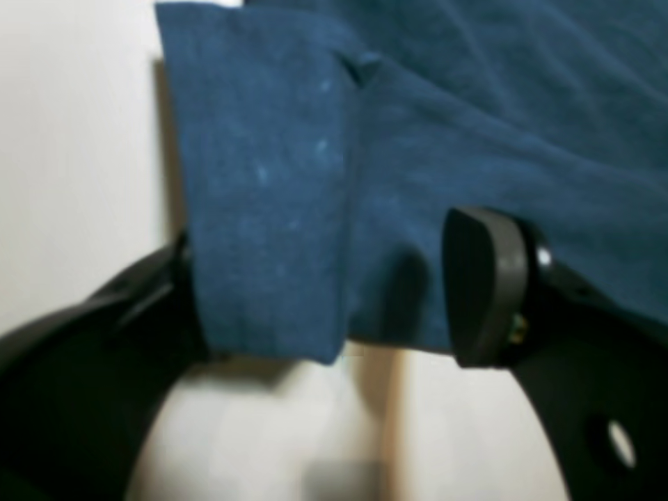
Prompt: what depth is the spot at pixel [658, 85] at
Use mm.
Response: 185 mm

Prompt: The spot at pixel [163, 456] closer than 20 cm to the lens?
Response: Yep

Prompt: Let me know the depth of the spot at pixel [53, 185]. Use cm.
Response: 11.2 cm

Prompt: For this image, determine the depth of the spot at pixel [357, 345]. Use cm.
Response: 13.9 cm

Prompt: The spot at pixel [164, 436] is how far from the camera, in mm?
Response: 124 mm

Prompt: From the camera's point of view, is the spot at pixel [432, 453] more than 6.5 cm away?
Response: Yep

